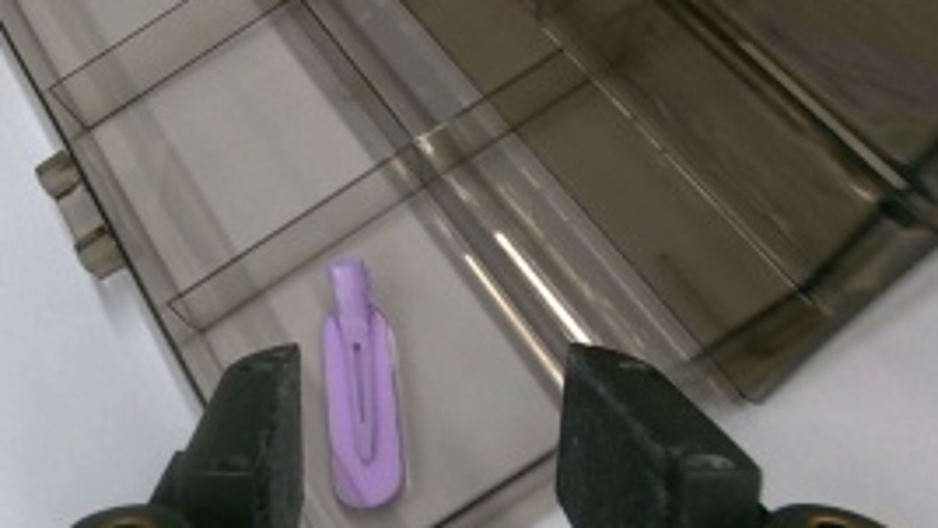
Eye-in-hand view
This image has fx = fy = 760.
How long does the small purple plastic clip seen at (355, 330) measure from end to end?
~2.2 inches
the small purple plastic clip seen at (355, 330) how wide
~0.6 inches
